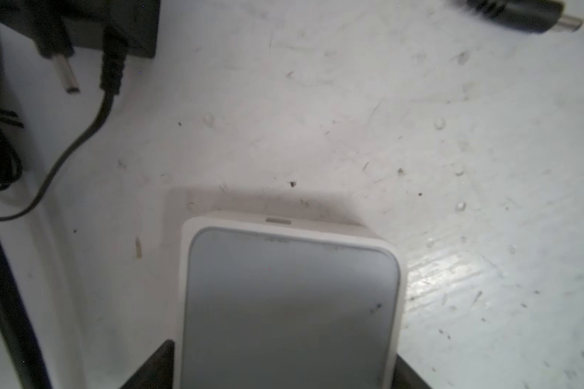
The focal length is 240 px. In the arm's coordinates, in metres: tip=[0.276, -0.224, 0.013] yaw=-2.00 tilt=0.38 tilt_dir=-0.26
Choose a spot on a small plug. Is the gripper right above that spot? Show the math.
Small plug: pixel (529, 15)
Spot straight below the gripper: (270, 341)
Gap right in the image ≈ 0.082 m
Gap up in the image ≈ 0.108 m
Image right, in the arm's axes = (cos(yaw), sin(yaw)) = (cos(-2.00), sin(-2.00)) = (-0.416, -0.909)
Image up, in the arm's axes = (-sin(yaw), cos(yaw)) = (0.909, -0.416)
Move = gap right × image right + gap up × image up = 0.082 × (-0.416, -0.909) + 0.108 × (0.909, -0.416) = (0.064, -0.119) m
Goal = tip + move = (0.276, -0.224) + (0.064, -0.119) = (0.340, -0.343) m
Distance to move = √(0.064² + (-0.119)²) = 0.135 m
Lined up (within 0.02 m)? 0.135 ≥ 0.02, so no
